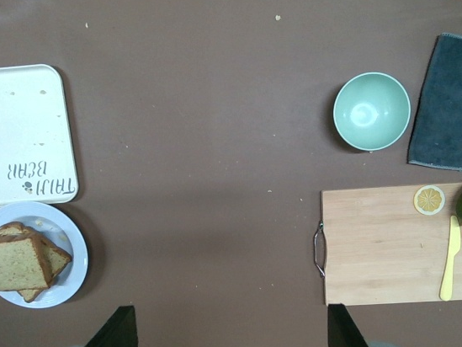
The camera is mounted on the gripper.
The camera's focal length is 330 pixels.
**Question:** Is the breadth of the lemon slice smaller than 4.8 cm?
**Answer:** No

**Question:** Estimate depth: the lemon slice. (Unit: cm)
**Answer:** 61.9 cm

